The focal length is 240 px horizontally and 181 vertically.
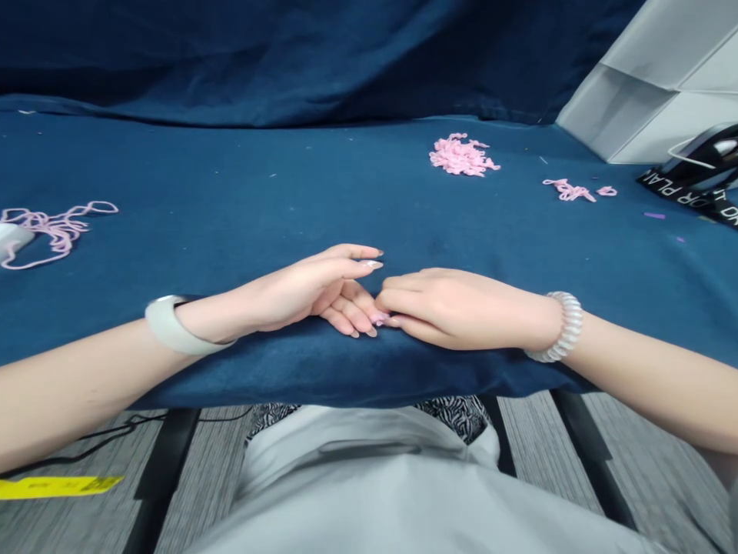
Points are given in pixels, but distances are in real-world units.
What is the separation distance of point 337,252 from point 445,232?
0.16m

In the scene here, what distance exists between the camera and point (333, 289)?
0.20m

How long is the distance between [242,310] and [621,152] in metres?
0.66

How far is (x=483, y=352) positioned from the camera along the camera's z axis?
0.20m

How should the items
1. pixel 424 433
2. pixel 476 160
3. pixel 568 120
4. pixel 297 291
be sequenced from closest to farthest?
pixel 297 291 < pixel 424 433 < pixel 476 160 < pixel 568 120

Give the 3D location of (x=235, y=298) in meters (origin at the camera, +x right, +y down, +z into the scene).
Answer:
(-0.081, 0.018, 0.153)

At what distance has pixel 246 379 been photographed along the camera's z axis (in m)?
0.19

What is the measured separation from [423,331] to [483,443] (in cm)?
29.0

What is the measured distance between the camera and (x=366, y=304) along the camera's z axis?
207 millimetres

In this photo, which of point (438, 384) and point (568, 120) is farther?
point (568, 120)

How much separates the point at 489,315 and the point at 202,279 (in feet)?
0.89

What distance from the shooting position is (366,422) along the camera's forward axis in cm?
28.0

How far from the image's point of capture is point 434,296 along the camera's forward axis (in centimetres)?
16.5

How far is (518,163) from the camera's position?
1.364 feet

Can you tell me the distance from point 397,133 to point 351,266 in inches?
20.23

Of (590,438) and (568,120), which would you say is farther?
(568,120)

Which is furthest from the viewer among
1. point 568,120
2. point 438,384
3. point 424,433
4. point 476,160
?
point 568,120

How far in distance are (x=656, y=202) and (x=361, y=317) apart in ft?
1.68

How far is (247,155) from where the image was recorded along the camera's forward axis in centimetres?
41.5

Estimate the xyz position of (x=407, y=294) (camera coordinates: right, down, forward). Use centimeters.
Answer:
(2.8, 1.7, 17.5)

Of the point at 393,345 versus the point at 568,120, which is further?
the point at 568,120

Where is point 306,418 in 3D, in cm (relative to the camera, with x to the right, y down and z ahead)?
(-7.8, 23.8, 31.2)

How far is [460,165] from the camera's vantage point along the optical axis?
392 mm
